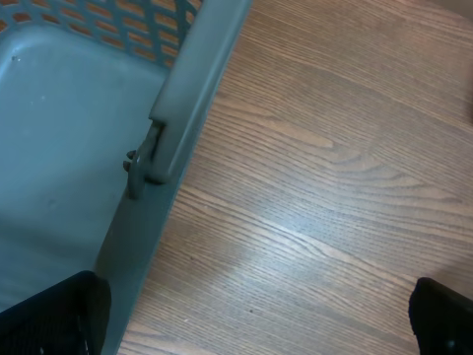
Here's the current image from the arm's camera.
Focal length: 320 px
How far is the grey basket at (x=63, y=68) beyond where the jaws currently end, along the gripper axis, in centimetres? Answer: 32.6 cm forward.
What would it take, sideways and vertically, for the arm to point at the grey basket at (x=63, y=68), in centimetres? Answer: The move is 23.0 cm left and 2.4 cm up.
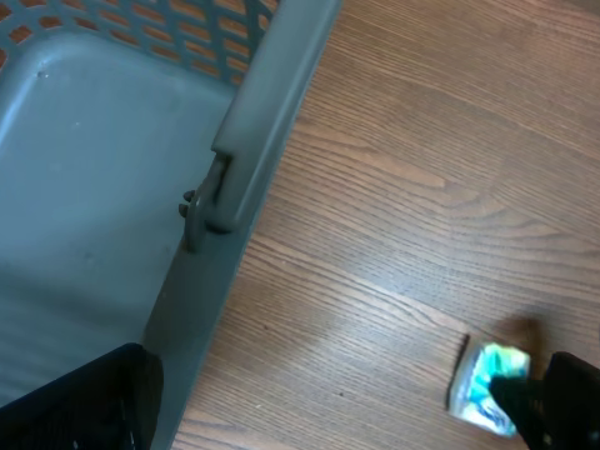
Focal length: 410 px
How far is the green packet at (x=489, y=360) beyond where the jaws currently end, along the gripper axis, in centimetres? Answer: 20.2 cm forward.
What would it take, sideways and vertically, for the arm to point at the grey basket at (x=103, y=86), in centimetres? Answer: The move is 23.0 cm left and 2.4 cm up.
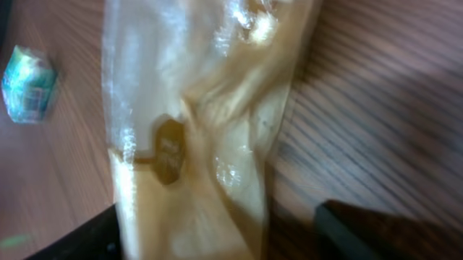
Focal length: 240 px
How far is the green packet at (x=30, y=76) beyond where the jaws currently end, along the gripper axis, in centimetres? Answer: 17.9 cm forward.
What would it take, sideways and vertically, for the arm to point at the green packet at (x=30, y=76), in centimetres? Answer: The move is 21.7 cm left and 1.9 cm up.
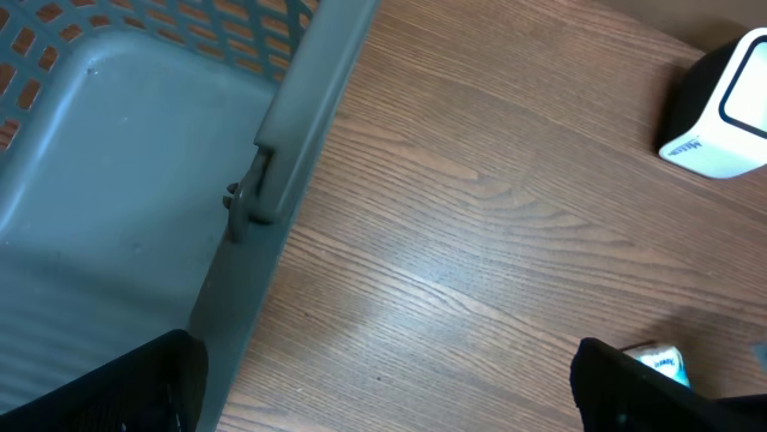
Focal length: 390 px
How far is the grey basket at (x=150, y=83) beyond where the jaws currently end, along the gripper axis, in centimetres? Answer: 32.6 cm forward.
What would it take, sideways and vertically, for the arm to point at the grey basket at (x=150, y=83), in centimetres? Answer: The move is 23.0 cm left and 2.4 cm up.
